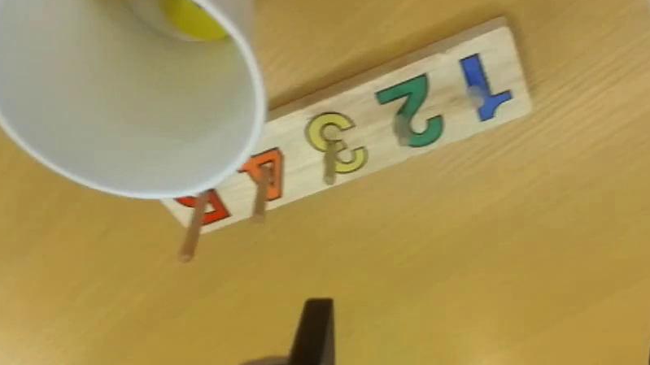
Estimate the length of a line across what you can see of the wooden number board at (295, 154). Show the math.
Actual size ~ 21.6 cm
Opposite edges: (167, 208), (520, 62)
Apparent size = sqrt((520 - 167)**2 + (208 - 62)**2) = 382 px
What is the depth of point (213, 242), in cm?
39.4
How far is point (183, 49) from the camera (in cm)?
28.1
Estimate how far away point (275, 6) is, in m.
0.286
